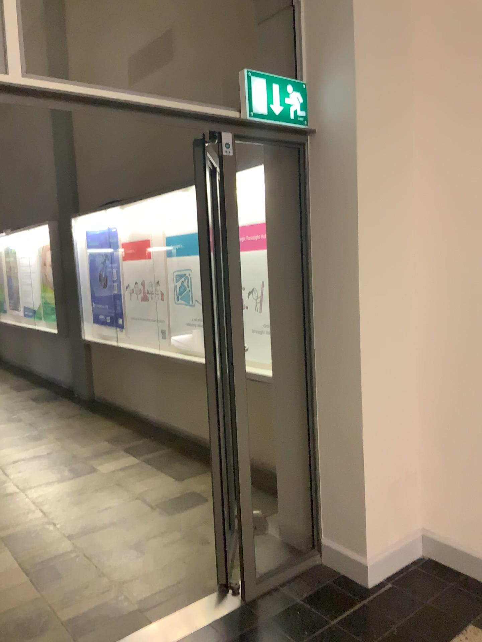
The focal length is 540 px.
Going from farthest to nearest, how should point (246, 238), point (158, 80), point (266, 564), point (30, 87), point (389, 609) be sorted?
point (158, 80)
point (246, 238)
point (266, 564)
point (389, 609)
point (30, 87)

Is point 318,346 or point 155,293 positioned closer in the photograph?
point 318,346

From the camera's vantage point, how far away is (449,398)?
2611mm

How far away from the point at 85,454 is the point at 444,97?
3.75 metres

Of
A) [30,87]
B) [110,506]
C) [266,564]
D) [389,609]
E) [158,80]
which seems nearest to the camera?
[30,87]

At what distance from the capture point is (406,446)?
271cm

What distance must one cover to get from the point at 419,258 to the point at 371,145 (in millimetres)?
585

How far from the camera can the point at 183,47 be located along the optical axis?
4.30 meters

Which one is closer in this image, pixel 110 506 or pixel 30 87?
pixel 30 87

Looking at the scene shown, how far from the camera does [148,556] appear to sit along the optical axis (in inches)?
113

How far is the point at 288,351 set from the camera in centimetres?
287

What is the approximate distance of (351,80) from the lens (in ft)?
7.73

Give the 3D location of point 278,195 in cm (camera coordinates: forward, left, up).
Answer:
(274, -20, 61)

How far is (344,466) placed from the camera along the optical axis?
2.60 m

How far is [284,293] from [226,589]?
1468 millimetres

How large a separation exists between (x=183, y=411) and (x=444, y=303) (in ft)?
9.56

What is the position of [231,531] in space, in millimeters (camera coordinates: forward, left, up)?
(2578, 43, -1048)

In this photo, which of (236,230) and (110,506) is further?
(110,506)

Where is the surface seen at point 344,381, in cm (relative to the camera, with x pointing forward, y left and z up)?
(253, -49, -32)

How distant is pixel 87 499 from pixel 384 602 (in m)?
2.10

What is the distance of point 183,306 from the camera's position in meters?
4.55

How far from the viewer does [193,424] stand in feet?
15.8

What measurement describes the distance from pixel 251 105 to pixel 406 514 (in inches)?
83.6
